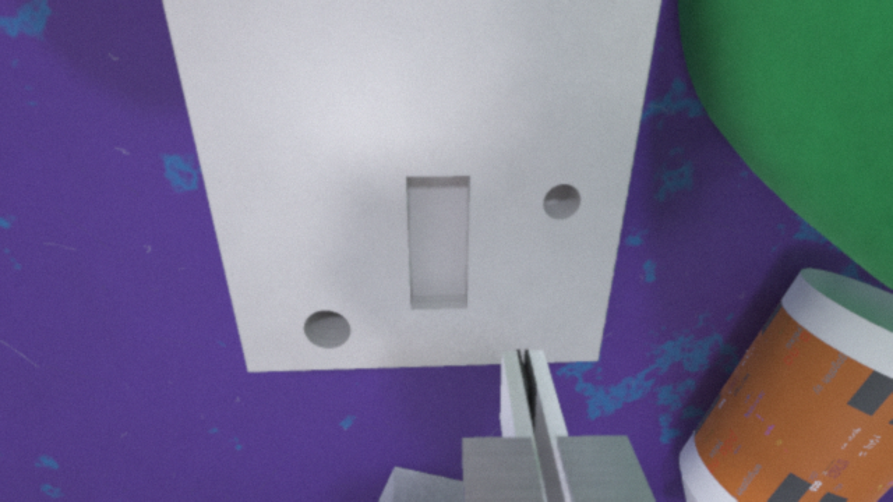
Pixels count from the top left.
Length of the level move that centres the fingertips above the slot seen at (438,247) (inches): 1.2 inches
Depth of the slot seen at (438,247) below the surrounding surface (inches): 0.4 inches
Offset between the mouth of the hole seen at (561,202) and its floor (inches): 0.6 inches
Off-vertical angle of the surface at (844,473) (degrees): 70°
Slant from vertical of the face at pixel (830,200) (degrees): 5°
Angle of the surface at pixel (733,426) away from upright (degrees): 1°
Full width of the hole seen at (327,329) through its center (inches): 0.6 inches
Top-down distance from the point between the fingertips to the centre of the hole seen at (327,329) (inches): 2.4 inches
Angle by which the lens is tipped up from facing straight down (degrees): 26°
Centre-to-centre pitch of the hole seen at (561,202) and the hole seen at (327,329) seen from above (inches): 3.5 inches
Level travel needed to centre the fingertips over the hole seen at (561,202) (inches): 1.7 inches
